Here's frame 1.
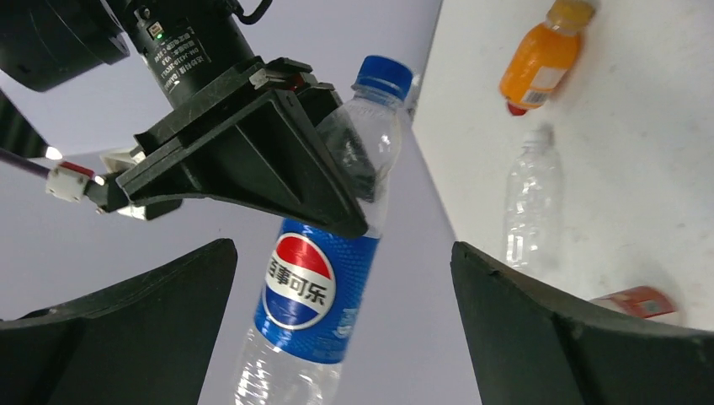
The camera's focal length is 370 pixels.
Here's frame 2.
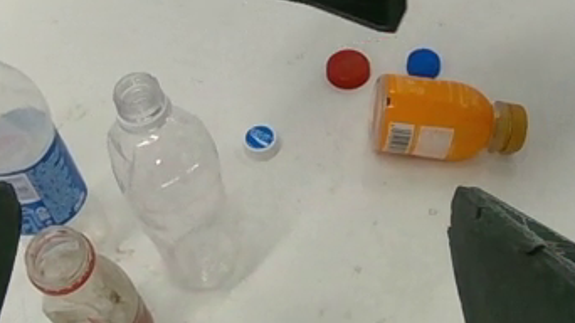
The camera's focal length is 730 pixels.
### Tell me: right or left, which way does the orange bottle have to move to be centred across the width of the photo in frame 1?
Left

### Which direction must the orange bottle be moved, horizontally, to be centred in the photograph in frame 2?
Left

